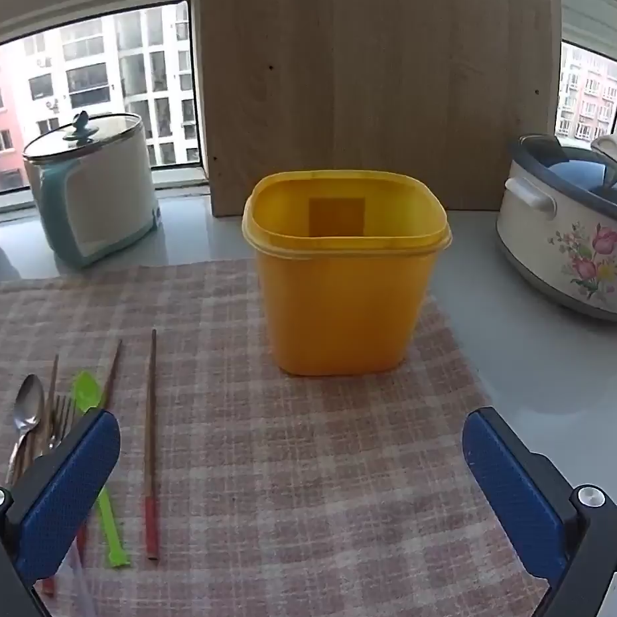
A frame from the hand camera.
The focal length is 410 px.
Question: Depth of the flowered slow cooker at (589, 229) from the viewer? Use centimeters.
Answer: Roughly 33.2 cm.

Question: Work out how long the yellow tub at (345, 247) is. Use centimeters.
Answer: Roughly 17.3 cm.

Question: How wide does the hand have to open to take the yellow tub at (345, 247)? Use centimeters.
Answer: Roughly 12.0 cm.

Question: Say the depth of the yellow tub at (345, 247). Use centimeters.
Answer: Roughly 24.8 cm.

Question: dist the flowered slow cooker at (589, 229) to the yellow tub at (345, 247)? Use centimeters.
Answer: Roughly 28.4 cm.

